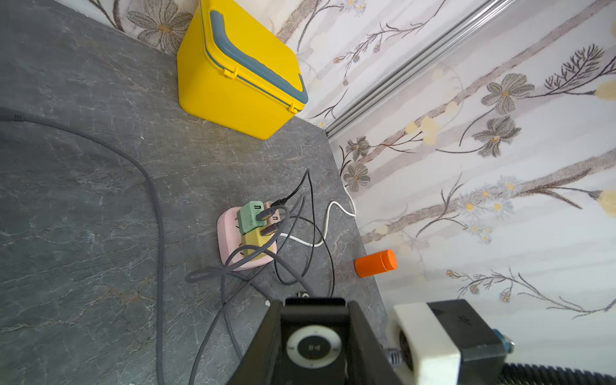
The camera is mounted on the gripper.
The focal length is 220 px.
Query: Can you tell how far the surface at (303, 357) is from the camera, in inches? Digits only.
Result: 3.1
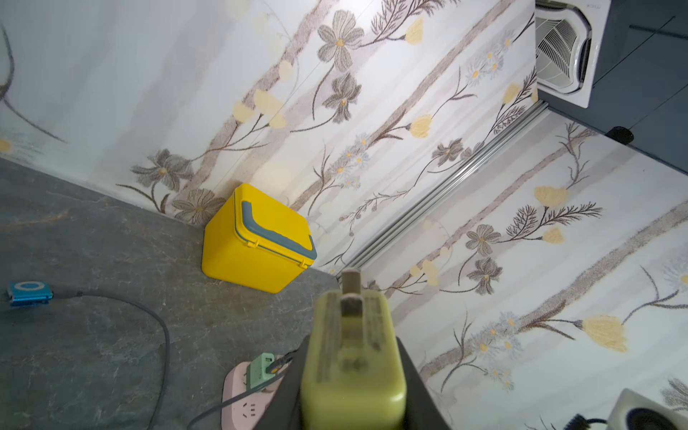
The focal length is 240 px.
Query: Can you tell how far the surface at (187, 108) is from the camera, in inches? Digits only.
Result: 17.9
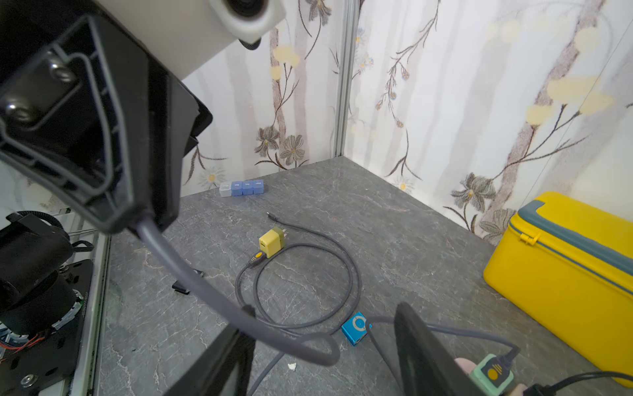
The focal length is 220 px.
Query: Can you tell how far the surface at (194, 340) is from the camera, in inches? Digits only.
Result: 12.8
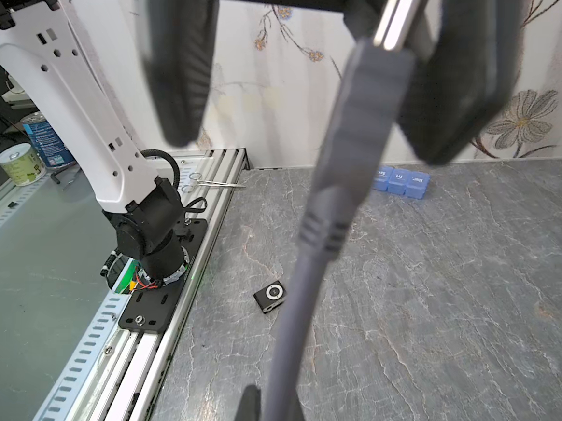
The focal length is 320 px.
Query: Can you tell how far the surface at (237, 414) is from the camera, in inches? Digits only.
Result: 3.2
